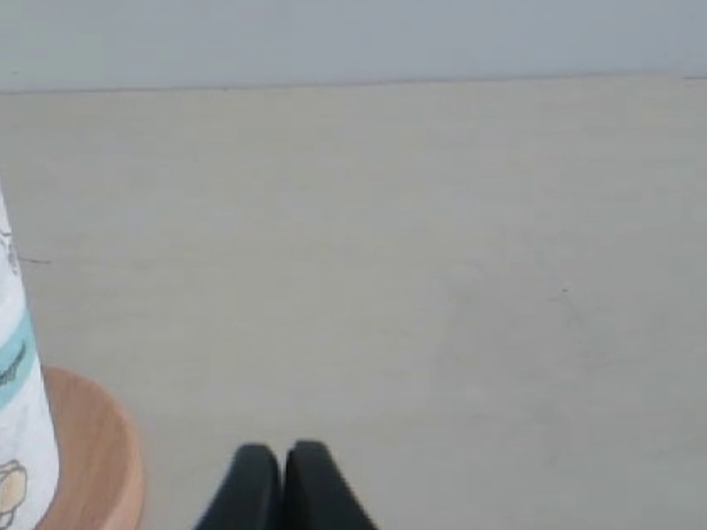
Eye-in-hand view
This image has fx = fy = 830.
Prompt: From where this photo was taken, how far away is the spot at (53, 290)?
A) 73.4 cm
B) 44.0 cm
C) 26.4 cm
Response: B

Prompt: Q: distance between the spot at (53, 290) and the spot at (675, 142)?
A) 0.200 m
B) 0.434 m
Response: B

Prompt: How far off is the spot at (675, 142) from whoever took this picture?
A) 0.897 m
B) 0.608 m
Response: B

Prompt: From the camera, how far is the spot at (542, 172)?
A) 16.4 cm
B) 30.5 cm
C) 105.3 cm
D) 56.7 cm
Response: D

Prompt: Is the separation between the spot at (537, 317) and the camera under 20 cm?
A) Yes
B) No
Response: B

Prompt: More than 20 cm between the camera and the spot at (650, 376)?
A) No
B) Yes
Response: B

